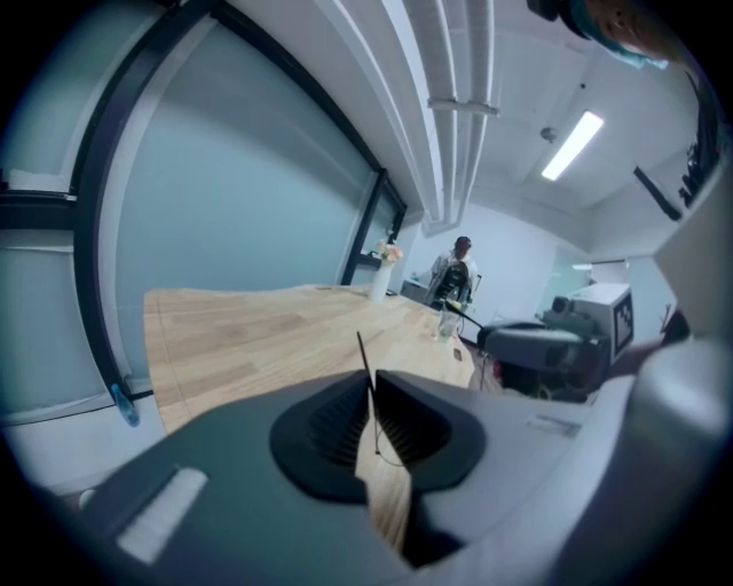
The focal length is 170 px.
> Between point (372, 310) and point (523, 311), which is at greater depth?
Point (523, 311).
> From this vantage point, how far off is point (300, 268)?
122.6 cm.
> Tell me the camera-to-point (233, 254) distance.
75.1 cm.
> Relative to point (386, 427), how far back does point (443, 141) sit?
98.9 cm.
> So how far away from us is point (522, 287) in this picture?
269.5 cm.
